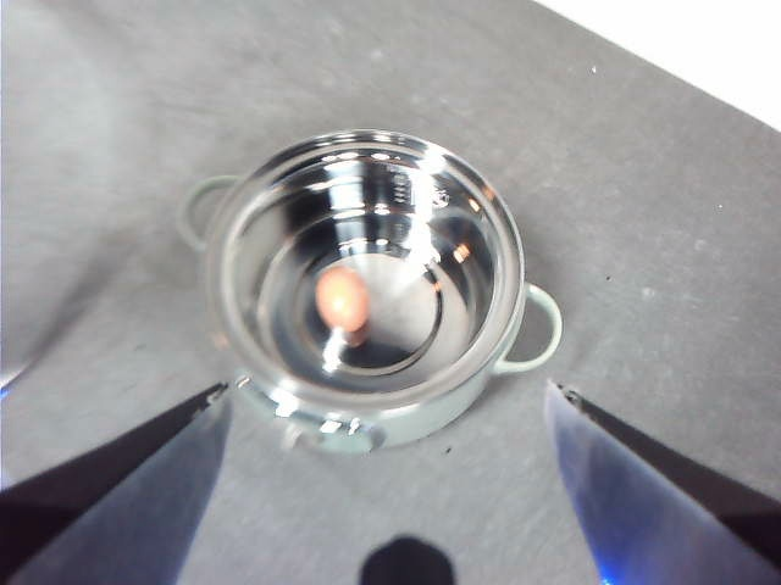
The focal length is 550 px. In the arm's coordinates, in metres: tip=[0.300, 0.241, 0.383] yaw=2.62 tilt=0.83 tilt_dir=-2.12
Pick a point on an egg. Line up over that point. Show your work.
Egg: pixel (343, 299)
Going straight down, the gripper lands at: (378, 513)
Error right in the image: about -0.033 m
Error up in the image: about 0.153 m
Image right, in the arm's axes = (cos(yaw), sin(yaw)) = (cos(2.62), sin(2.62)) = (-0.867, 0.498)
Image up, in the arm's axes = (-sin(yaw), cos(yaw)) = (-0.498, -0.867)
Move = error right * image right + error up * image up = -0.033 * (-0.867, 0.498) + 0.153 * (-0.498, -0.867) = (-0.048, -0.149) m
Goal = tip + move = (0.300, 0.241) + (-0.048, -0.149) = (0.252, 0.092) m
Length of the move = sqrt((-0.048)^2 + (-0.149)^2) = 0.157 m
Lined up to begin with (within 0.02 m)? 0.157 >= 0.02, so no
